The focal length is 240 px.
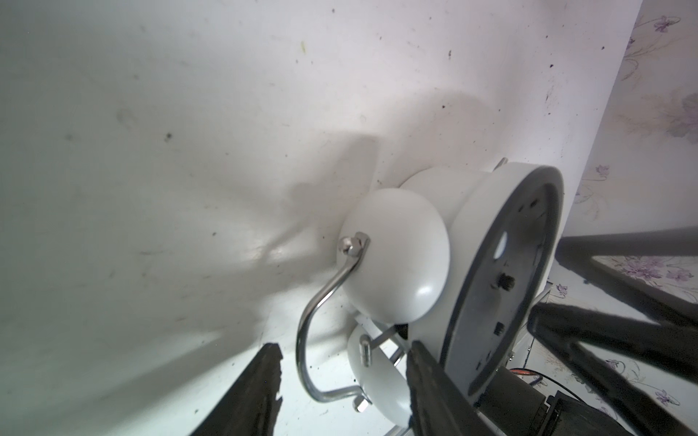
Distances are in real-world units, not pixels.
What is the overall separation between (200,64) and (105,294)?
0.07 metres

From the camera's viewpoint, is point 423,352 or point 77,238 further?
point 423,352

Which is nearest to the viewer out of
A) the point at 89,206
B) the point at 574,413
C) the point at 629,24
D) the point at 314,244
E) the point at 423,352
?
the point at 89,206

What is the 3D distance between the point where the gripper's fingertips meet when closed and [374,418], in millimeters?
138

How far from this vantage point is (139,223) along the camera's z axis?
68mm

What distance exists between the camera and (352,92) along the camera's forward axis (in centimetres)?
9.4

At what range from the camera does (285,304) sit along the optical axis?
107 millimetres

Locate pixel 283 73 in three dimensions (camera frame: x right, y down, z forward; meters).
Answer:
(-0.020, -0.042, 0.078)

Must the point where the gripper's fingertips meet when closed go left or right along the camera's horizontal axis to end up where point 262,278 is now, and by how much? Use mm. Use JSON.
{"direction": "left", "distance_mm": 33}

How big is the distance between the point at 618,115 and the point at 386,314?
624mm

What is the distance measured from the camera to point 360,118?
100 mm

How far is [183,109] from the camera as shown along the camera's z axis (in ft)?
0.22

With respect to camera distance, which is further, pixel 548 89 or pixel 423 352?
pixel 548 89

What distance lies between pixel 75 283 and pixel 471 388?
0.17 m

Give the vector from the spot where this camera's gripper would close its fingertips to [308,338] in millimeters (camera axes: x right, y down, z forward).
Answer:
(-19, 7, 26)

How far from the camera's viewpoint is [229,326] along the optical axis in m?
0.09

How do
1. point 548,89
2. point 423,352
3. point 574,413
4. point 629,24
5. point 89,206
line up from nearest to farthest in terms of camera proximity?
point 89,206
point 423,352
point 548,89
point 574,413
point 629,24

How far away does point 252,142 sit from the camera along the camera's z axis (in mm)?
79

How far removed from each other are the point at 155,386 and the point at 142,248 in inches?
1.89

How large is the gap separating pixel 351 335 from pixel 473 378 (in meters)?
0.07

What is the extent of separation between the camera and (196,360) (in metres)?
0.09

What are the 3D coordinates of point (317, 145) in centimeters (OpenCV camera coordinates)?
(-1.1, -2.4, 9.2)

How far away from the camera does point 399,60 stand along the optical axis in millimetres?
104

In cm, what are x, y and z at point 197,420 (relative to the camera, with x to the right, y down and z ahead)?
(-5.9, 7.6, 9.7)

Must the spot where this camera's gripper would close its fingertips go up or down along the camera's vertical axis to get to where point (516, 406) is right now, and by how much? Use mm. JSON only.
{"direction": "down", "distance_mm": 162}

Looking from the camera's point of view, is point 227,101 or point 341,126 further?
point 341,126

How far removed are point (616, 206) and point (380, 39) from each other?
610 millimetres
